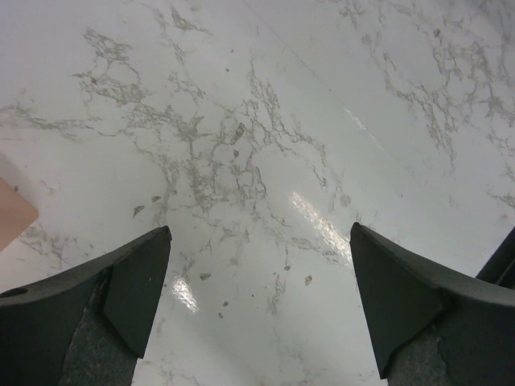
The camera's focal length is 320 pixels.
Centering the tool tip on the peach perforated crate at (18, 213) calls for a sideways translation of 20.0 cm left.
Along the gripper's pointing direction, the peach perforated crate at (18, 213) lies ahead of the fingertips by 7.3 cm.
